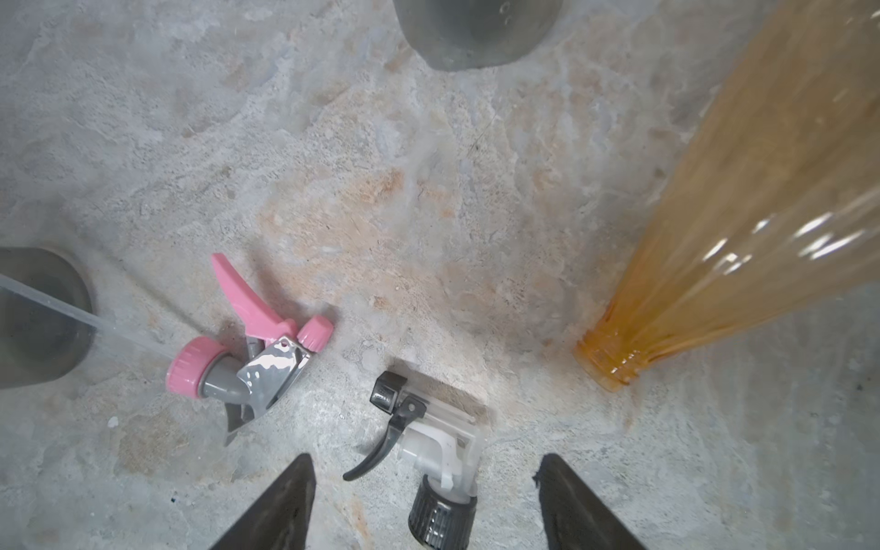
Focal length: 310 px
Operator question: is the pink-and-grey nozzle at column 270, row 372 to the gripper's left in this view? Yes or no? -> yes
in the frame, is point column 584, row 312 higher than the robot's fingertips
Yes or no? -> yes
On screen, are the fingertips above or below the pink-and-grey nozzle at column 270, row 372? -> below
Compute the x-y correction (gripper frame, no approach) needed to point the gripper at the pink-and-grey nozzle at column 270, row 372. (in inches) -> 3.5 left; 1.1 down
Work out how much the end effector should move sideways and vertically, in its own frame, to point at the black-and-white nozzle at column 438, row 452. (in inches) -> 0.2 right; 2.3 down
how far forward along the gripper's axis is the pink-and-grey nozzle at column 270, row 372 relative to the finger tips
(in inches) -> 2.9
